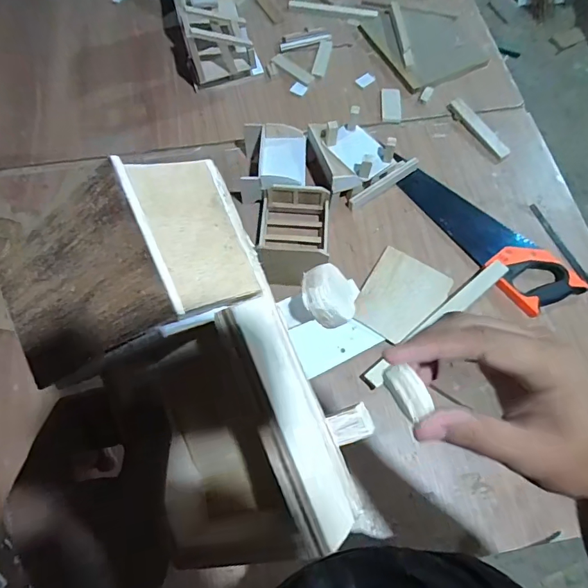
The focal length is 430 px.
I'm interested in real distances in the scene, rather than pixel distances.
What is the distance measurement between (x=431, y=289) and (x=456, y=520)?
35.8 centimetres

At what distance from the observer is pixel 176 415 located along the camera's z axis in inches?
10.05

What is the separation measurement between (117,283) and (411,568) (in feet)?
1.29

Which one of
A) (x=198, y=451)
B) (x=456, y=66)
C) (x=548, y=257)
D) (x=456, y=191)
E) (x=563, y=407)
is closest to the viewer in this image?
(x=563, y=407)

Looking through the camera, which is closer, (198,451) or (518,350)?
(518,350)

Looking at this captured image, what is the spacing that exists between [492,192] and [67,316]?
2.774 feet

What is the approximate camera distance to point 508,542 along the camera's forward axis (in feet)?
2.02

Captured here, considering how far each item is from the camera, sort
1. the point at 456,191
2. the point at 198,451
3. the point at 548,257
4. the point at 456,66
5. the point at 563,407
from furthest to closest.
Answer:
the point at 456,66, the point at 456,191, the point at 548,257, the point at 198,451, the point at 563,407

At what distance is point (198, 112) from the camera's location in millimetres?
905

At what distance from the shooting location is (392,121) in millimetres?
907

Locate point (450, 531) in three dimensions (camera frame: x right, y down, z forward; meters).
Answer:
(0.224, 0.339, 0.613)

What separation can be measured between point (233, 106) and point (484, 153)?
52.6 centimetres

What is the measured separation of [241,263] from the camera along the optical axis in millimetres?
206

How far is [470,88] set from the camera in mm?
928

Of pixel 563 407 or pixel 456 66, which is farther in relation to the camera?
pixel 456 66

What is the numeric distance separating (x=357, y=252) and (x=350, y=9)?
2.121 feet

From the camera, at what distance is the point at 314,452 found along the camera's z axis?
0.20 meters

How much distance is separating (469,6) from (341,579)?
118.0 cm

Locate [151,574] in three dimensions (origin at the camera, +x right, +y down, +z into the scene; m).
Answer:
(-0.069, 0.136, 0.208)

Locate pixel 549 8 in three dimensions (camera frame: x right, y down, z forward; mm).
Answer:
(1202, -1344, 2023)

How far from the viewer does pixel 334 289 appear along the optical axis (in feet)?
0.67

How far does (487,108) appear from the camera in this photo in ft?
3.02
